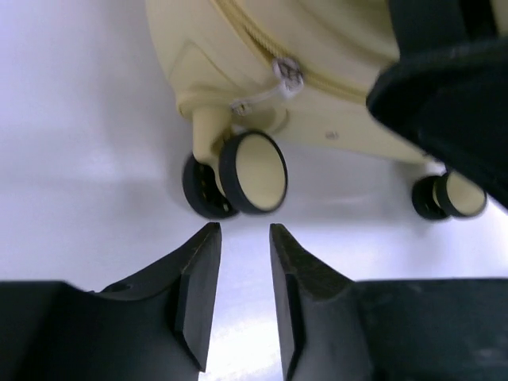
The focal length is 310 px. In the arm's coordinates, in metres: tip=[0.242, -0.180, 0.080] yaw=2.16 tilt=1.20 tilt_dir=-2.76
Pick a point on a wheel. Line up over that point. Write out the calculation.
Wheel: at (252, 170)
Going straight down, the gripper lands at: (197, 241)
Offset right in the picture ≈ 0.016 m
Offset up in the picture ≈ 0.037 m
Picture right, in the arm's axes = (cos(yaw), sin(yaw)) = (cos(2.16), sin(2.16)) = (-0.556, 0.831)
Picture up, in the arm's axes = (-sin(yaw), cos(yaw)) = (-0.831, -0.556)
Move = offset right × picture right + offset up × picture up = 0.016 × (-0.556, 0.831) + 0.037 × (-0.831, -0.556) = (-0.040, -0.007) m
New position = tip + move = (0.242, -0.180) + (-0.040, -0.007) = (0.202, -0.187) m
Length of the move = √((-0.040)² + (-0.007)²) = 0.041 m
Lined up before moving (within 0.02 m)? 0.041 ≥ 0.02, so no
